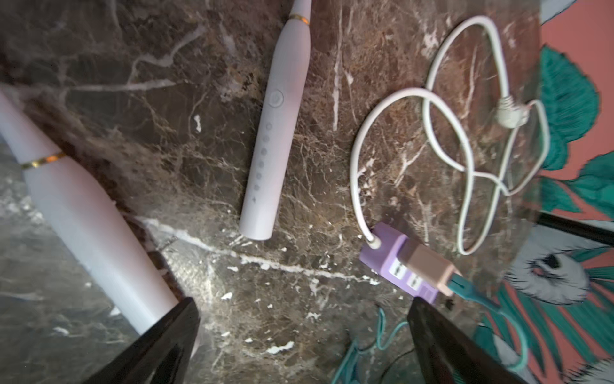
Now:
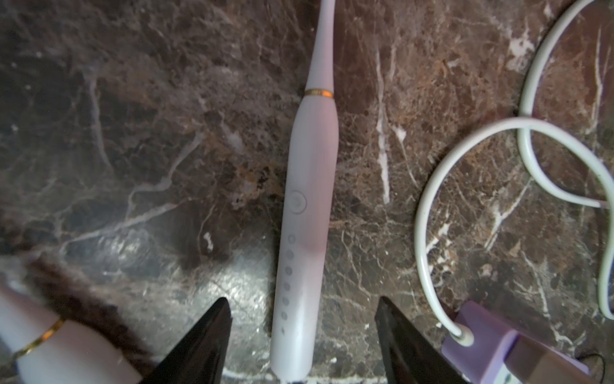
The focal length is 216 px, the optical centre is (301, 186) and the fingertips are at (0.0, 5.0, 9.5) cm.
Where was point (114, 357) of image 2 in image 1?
[110, 199]
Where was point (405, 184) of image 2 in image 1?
[349, 119]
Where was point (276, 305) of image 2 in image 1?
[249, 182]
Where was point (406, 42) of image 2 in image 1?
[361, 9]
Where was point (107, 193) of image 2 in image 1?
[114, 54]
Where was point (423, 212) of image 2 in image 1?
[358, 142]
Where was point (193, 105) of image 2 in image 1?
[199, 0]
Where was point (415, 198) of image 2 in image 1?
[354, 132]
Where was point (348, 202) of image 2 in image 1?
[308, 122]
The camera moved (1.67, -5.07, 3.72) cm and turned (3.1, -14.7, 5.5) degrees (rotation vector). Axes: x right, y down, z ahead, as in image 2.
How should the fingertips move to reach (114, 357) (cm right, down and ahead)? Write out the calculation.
Match in image 1: (110, 199)
Lens distortion: small
With the camera's turn undone = (110, 199) rotated by (-3.1, 14.7, -5.5) degrees = (193, 221)
Parallax in y = 221 - 357 = -136 px
Pixels from centre = 221 - 186 = 35 px
Depth = (focal length * move down - pixels from centre * move ahead) / parallax = (216 * (-5.07) - 35 * 3.72) / (-136) = (-1095.12 - 130.2) / (-136) = -1225.32 / (-136) = 9.0 cm
Right of the camera ≈ -7.8 cm
Down from the camera ≈ 6.8 cm
From the fingertips = (right, down, depth) - fingertips = (-7.8, 6.8, 9.0) - (0.0, 5.0, 9.5) = (-7.8, 1.8, -0.5) cm
Would the fingertips close on that exact spot? no
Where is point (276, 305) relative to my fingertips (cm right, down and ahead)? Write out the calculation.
Match in image 1: (249, 182)
Lens distortion: small
With the camera's turn undone = (249, 182) rotated by (-3.1, 14.7, -5.5) degrees = (306, 196)
Parallax in y = 196 - 305 = -109 px
Pixels from centre = 196 - 186 = 10 px
Depth = (focal length * move down - pixels from centre * move ahead) / parallax = (216 * (-5.07) - 10 * 3.72) / (-109) = (-1095.12 - 37.2) / (-109) = -1132.32 / (-109) = 10.4 cm
Right of the camera ≈ -1.2 cm
Down from the camera ≈ 5.3 cm
From the fingertips = (right, down, depth) - fingertips = (-1.2, 5.3, 10.4) - (0.0, 5.0, 9.5) = (-1.2, 0.3, 0.9) cm
Would the fingertips close on that exact spot? maybe
